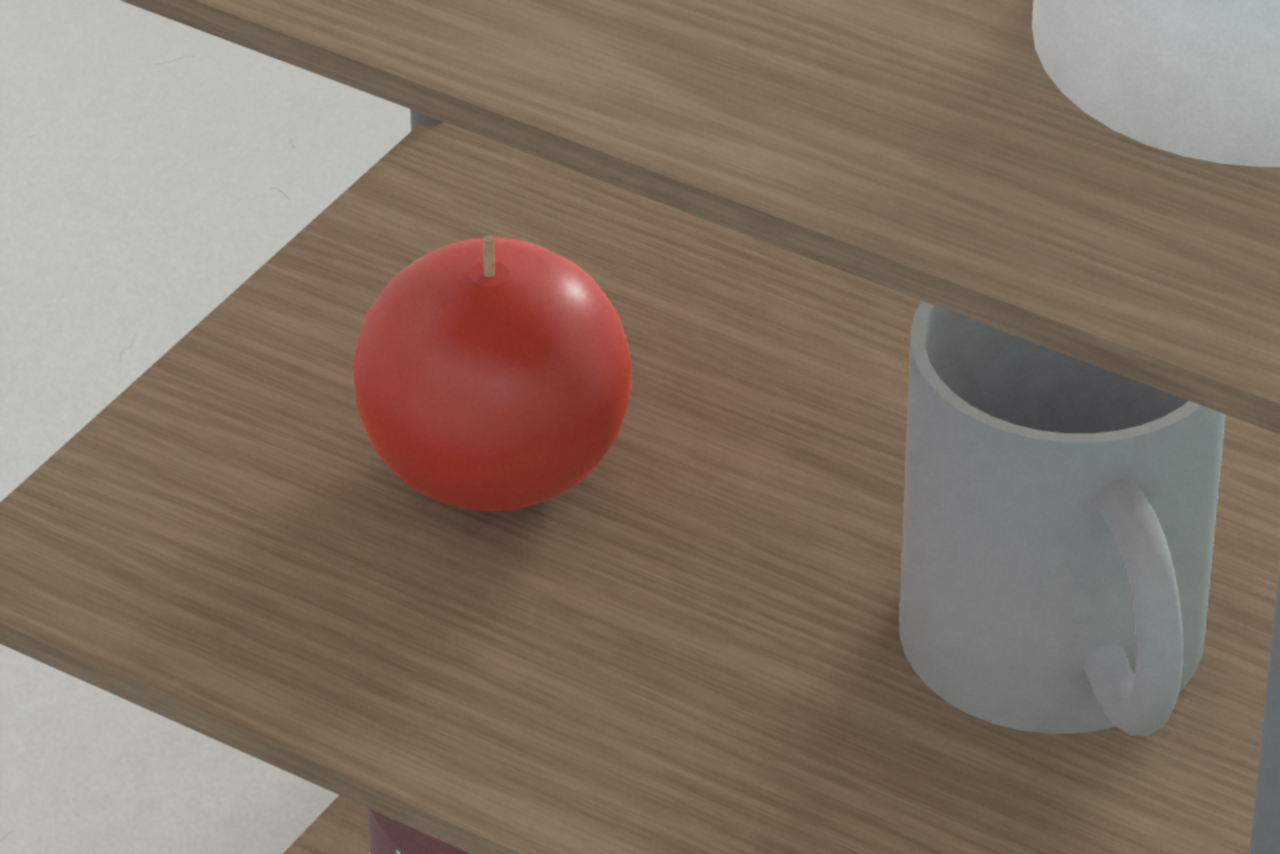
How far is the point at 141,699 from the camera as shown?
1.136 m

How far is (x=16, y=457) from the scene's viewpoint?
4.978 ft

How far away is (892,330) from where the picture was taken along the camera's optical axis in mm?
1232

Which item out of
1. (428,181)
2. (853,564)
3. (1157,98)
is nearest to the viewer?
(1157,98)

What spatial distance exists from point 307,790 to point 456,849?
0.644 ft

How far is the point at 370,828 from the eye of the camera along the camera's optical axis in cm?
123.9

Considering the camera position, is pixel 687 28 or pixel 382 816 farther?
pixel 382 816

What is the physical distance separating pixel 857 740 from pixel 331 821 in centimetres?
30.2

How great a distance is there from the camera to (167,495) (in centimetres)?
118.4

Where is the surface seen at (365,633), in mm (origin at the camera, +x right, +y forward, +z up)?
(-63, 1146, -48)

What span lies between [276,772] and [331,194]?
271 millimetres

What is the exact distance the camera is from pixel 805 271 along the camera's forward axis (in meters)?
1.250

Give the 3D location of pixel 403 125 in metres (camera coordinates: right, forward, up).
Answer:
(-0.078, 1.648, 0.100)

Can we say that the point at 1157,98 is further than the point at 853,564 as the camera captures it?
No

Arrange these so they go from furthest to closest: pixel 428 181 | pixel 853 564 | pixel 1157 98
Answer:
pixel 428 181, pixel 853 564, pixel 1157 98

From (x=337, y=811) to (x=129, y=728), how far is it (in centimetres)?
7.5

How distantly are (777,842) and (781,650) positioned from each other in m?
0.063

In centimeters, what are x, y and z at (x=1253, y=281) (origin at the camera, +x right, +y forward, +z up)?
(11.4, 92.2, 2.7)

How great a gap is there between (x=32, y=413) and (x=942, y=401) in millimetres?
522

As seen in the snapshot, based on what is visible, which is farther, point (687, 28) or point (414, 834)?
point (414, 834)

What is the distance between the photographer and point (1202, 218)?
93.6cm

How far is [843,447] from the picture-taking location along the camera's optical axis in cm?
119.7

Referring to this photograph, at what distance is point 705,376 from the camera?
121.8 cm
